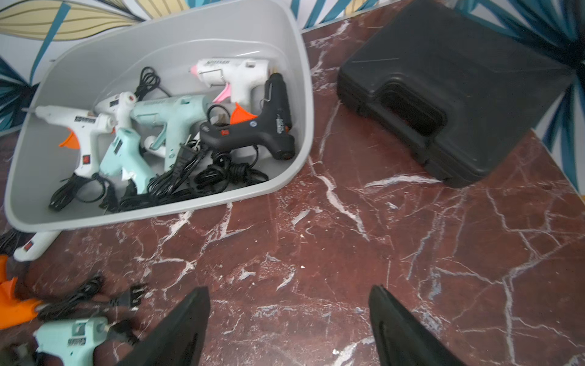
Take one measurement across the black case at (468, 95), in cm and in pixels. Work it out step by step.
Real size ≈ 22.5 cm
Opposite edges: (383, 27), (521, 137)
Size in the image = √((521 − 383)² + (137 − 27)²) = 176 px
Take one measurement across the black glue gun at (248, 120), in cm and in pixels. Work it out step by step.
Real size ≈ 13.9 cm
Opposite edges: (200, 128), (290, 114)
Size in the image = √((290 − 200)² + (128 − 114)²) = 91 px
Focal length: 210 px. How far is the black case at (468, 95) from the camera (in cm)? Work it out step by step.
Distance from the camera = focal length × real size / size in the image = 210 × 22.5 / 176 = 26.8 cm
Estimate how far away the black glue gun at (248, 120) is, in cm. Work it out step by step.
Distance from the camera = focal length × real size / size in the image = 210 × 13.9 / 91 = 32.1 cm
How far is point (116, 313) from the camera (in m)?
0.318
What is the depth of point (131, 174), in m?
0.311
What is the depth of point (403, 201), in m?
0.299
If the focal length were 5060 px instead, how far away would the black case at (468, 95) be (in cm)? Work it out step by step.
Distance from the camera = focal length × real size / size in the image = 5060 × 22.5 / 176 = 646.9 cm
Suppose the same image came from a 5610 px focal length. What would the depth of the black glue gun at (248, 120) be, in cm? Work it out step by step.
Distance from the camera = focal length × real size / size in the image = 5610 × 13.9 / 91 = 856.9 cm
